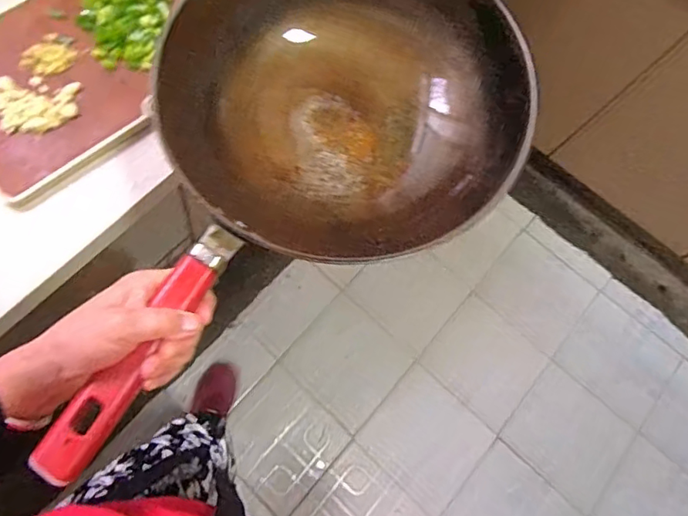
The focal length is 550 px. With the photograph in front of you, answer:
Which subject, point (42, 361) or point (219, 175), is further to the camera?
point (219, 175)

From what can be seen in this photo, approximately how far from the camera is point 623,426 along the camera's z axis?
1564mm

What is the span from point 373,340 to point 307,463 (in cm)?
34.0

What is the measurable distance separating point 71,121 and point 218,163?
310mm

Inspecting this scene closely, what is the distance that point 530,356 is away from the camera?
1.586 metres

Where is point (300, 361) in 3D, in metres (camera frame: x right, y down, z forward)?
(-0.121, 0.265, 1.470)

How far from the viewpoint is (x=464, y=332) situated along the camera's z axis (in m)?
1.565

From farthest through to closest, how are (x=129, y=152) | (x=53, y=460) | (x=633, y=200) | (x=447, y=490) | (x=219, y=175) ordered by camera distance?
(x=633, y=200)
(x=447, y=490)
(x=129, y=152)
(x=219, y=175)
(x=53, y=460)

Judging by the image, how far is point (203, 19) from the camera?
0.503 metres

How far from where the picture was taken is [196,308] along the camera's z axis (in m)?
0.410

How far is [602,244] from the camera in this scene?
172.2 centimetres

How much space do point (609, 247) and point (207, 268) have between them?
1565 mm

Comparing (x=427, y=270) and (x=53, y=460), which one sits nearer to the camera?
(x=53, y=460)

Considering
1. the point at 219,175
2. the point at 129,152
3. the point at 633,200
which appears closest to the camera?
the point at 219,175

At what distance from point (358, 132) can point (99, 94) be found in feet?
1.245

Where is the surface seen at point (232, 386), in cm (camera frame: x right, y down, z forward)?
(-29.1, 32.6, 142.8)

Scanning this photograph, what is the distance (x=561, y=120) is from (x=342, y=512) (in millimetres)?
1123

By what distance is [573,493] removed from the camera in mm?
1457

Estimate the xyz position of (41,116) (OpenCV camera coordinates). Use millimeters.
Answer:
(-403, -186, 667)

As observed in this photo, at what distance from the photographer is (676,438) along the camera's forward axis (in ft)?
5.177

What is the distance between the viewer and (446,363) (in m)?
1.525

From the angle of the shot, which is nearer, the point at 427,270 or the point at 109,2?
the point at 109,2

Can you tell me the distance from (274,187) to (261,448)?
3.400 ft
